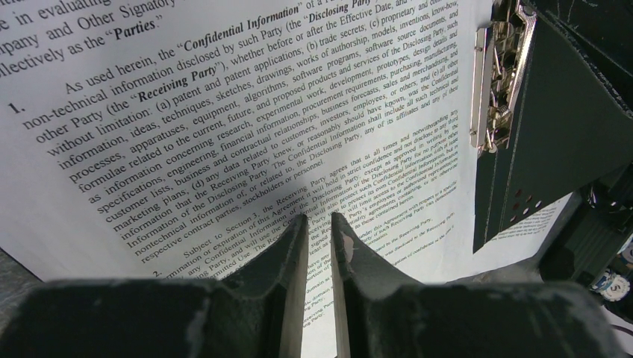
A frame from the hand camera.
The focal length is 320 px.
Prompt: What's the camera depth reading for the spot at pixel x=232, y=170 in centimetres? Just the number.
Response: 12.1

Prompt: What is the distance between the spot at pixel x=184, y=163 and the spot at pixel x=423, y=139, measured point to point in centimetres? Just the number.
Response: 11.9

Prompt: the spot at pixel x=423, y=139 further from lens than the spot at pixel x=131, y=123
Response: yes

Prompt: What depth does the camera see the spot at pixel x=327, y=247 at in centimetres? Just the number.
Response: 16.8

Prompt: Which one's further back, the spot at pixel x=347, y=204 or the spot at pixel x=184, y=163?
Response: spot at pixel x=347, y=204

